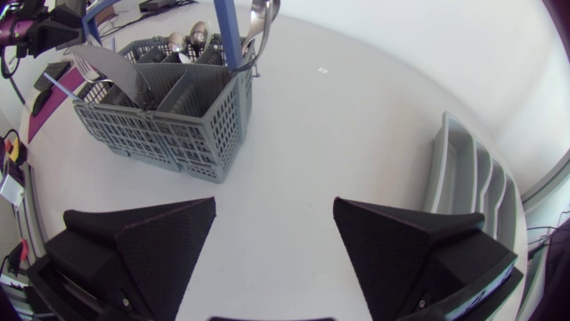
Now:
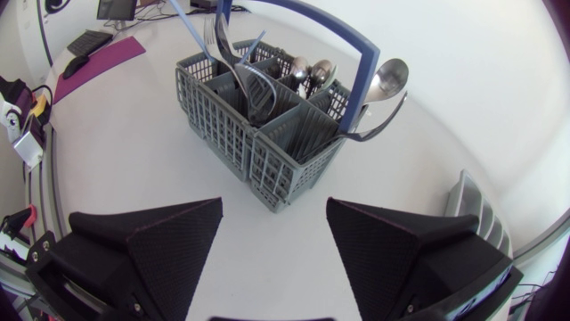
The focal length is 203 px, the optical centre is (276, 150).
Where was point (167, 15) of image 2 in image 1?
[118, 27]
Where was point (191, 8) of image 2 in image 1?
[142, 14]
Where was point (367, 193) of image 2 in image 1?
[327, 154]
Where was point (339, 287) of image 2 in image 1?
[306, 266]
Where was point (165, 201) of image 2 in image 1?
[121, 202]
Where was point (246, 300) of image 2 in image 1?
[204, 290]
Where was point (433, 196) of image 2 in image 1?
[413, 144]
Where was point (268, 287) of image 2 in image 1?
[224, 274]
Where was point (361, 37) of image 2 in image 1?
out of view
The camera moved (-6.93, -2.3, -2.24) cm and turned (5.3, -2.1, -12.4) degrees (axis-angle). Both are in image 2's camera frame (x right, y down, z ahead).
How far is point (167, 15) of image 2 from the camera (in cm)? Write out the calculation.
In image 1: (118, 27)
Lens distortion: too large to triangulate
Depth ≈ 73.2 cm
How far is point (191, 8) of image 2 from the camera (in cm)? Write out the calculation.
In image 1: (142, 14)
Lens distortion: too large to triangulate
Depth ≈ 83.0 cm
